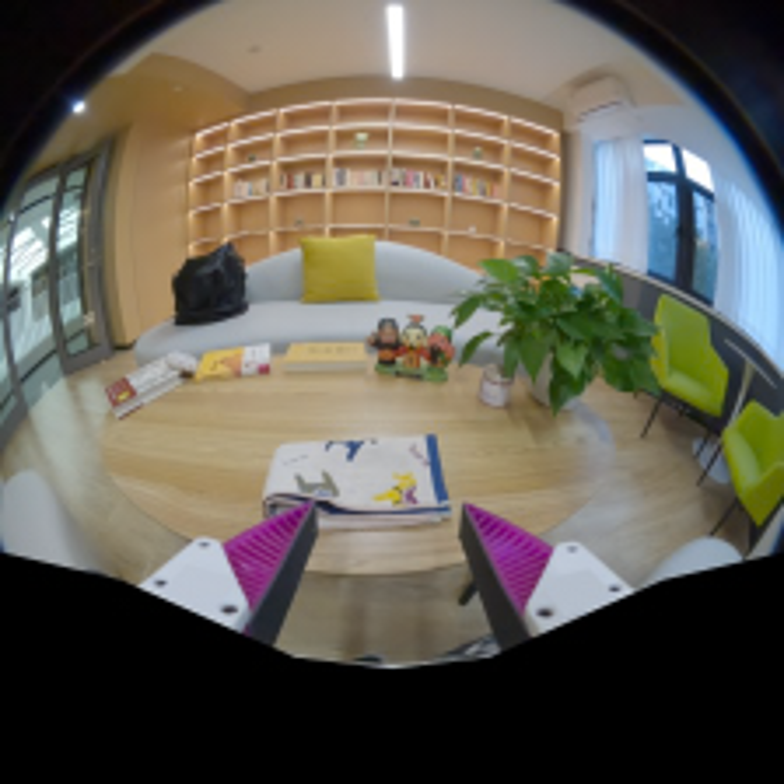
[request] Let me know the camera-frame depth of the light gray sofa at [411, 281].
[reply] The camera is 1.622 m from the light gray sofa at [411, 281].
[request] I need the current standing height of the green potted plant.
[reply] It stands 0.319 m high.
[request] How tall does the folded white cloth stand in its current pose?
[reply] It's 0.036 m tall.
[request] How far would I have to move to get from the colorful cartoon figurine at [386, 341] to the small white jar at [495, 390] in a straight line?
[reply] Roughly 0.271 m in a straight line.
